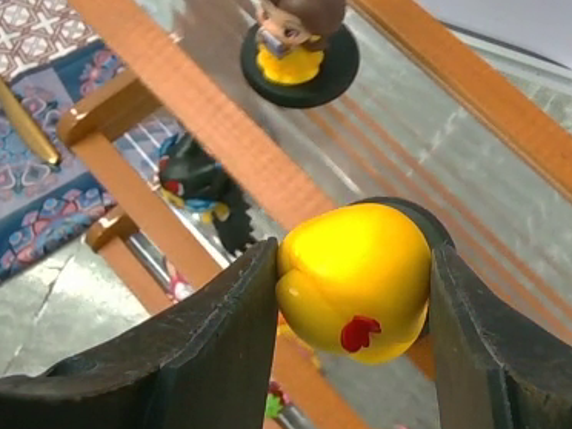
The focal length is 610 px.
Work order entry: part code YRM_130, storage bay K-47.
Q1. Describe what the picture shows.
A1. A dark gripper is around a shiny yellow object with a red mark, above a glass surface with wooden strips and small figurines, with a patterned cloth off to the side.

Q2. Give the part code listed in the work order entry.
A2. The part code is YRM_130.

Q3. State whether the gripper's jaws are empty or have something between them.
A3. The jaws have a shiny yellow object between them.

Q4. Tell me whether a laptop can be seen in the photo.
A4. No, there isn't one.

Q5. Need to know how much deeper the spot at (180, 199) is than the round yellow plastic toy located at (348, 295). Measure in centimeters.
A5. 18.9

